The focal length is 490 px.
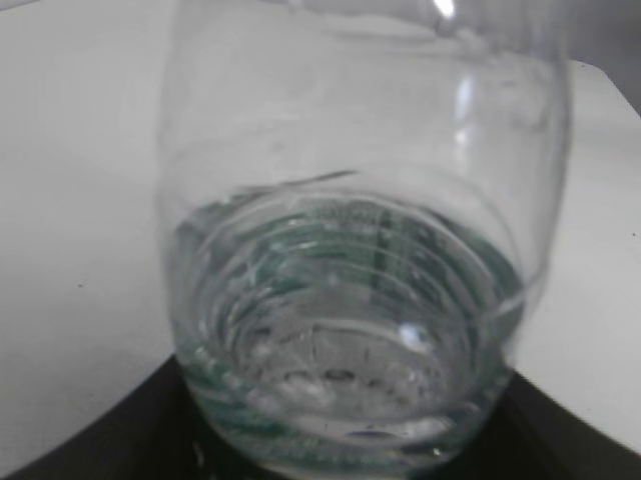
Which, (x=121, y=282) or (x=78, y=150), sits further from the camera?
(x=78, y=150)

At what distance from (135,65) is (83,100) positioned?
61 millimetres

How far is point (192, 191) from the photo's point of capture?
0.255 metres

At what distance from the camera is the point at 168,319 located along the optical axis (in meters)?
0.186

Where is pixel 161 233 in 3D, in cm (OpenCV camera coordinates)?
(-7.4, 0.5, 22.8)

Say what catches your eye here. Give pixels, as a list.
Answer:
- bottle [350,250]

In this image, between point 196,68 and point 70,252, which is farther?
point 196,68

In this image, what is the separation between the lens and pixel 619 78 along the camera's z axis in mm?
478

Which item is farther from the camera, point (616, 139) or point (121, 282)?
point (616, 139)

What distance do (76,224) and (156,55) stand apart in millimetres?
194

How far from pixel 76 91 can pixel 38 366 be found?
0.664 ft

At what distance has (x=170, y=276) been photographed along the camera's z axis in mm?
209

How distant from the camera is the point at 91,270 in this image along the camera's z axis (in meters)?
0.198

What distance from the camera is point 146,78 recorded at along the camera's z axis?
335 millimetres

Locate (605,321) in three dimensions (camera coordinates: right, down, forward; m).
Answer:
(0.124, 0.043, 0.217)

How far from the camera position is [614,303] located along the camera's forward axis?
8.93 inches

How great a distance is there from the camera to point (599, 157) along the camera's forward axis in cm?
33.9

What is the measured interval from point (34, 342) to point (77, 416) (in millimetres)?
34
